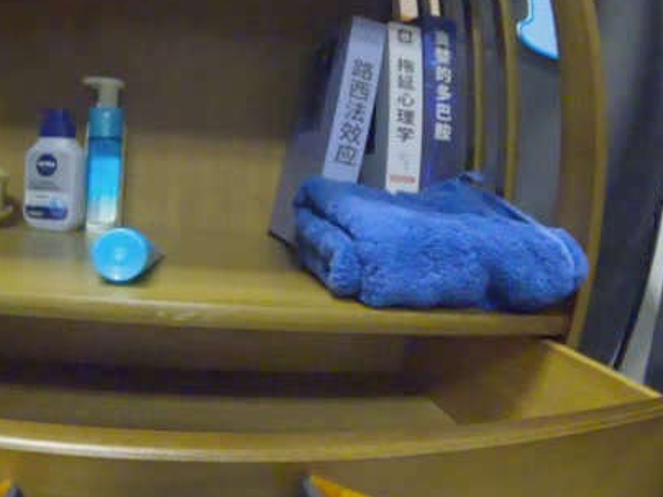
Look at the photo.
> Depth reading at the countertop at (23, 279)? [cm]
Approximately 26.2 centimeters
> What's the depth of pixel (71, 104) in this frame? [cm]
Approximately 53.9 centimeters
> ok so pixel (86, 153) and pixel (261, 269), which one is further away from the camera in this shot
Pixel (86, 153)
> Quick one: depth of pixel (355, 22)? [cm]
Approximately 46.7 centimeters
> Is pixel (525, 179) at less than 130 centimeters from the camera?
Yep
> Can you tell how far pixel (22, 461) is from the camera? [cm]
Approximately 11.9 centimeters
